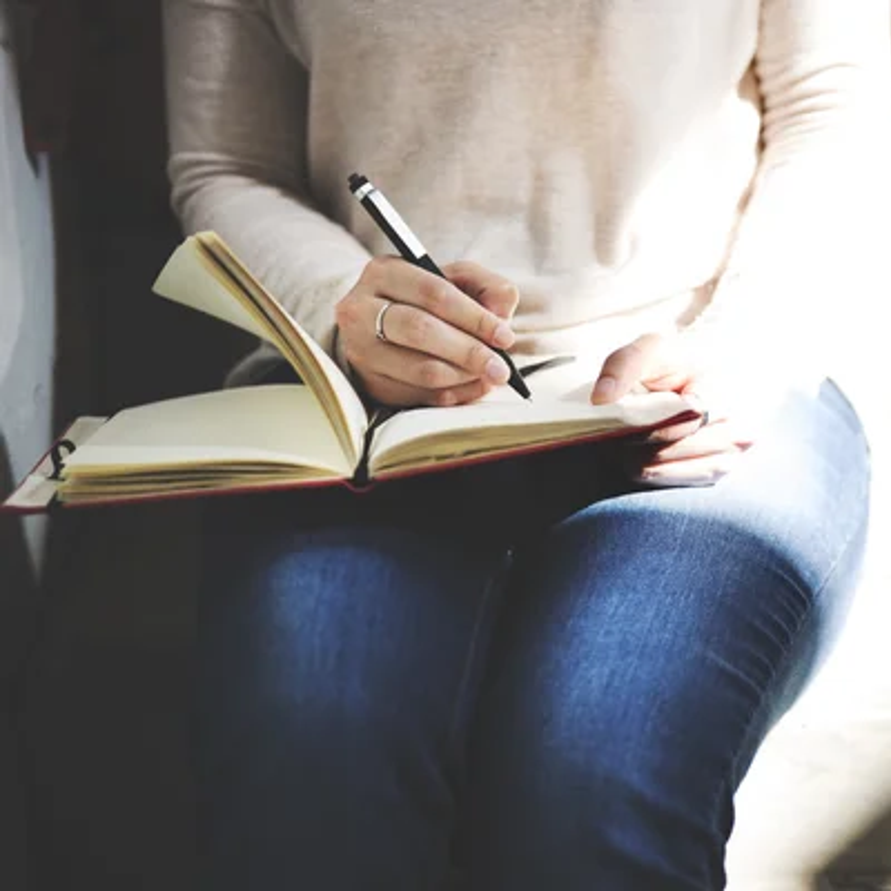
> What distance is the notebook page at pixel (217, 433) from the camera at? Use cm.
I'd estimate 96 cm.
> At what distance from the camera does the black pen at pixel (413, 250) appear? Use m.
The camera is 0.98 m from the black pen at pixel (413, 250).
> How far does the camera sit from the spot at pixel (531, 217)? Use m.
Maybe 1.11 m.
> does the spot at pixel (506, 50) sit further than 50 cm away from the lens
yep
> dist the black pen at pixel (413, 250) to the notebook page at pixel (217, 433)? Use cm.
Close to 13 cm.
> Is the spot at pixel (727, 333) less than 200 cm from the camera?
yep
